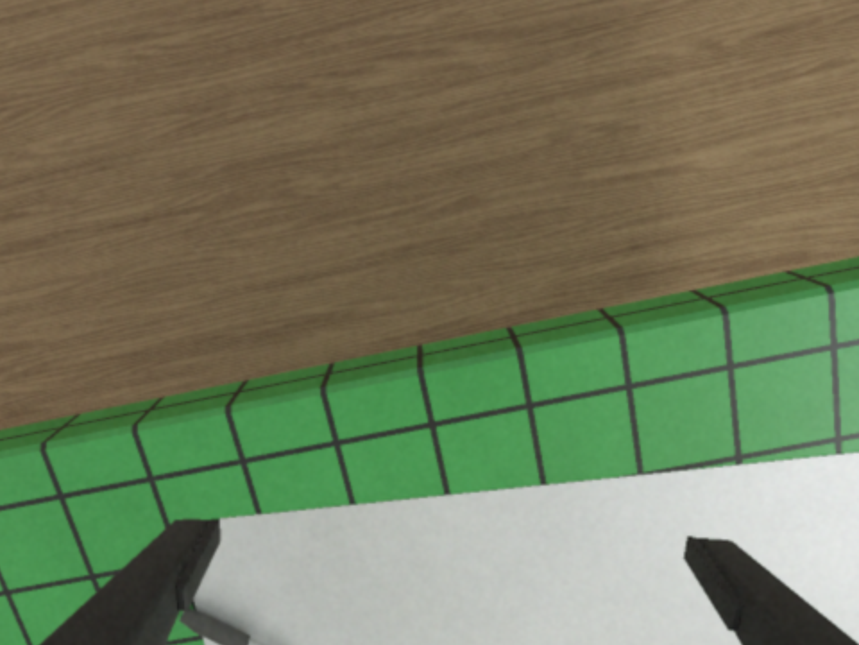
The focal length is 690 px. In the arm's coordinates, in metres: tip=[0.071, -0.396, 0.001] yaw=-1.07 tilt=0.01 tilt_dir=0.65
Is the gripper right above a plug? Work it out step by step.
Plug: pixel (229, 636)
Going straight down, the gripper lands at: (439, 380)
Error right in the picture ~ -0.070 m
Error up in the picture ~ -0.097 m
Picture right, in the arm's axes = (cos(yaw), sin(yaw)) = (cos(-1.07), sin(-1.07)) = (0.480, -0.877)
Picture up, in the arm's axes = (-sin(yaw), cos(yaw)) = (0.877, 0.480)
Move = error right * picture right + error up * picture up = -0.070 * (0.480, -0.877) + (-0.097) * (0.877, 0.480) = (-0.119, 0.015) m
Goal = tip + move = (0.071, -0.396) + (-0.119, 0.015) = (-0.048, -0.381) m
Distance to move = sqrt((-0.119)**2 + 0.015**2) = 0.120 m
Lined up (within 0.02 m)? 0.120 >= 0.02, so no
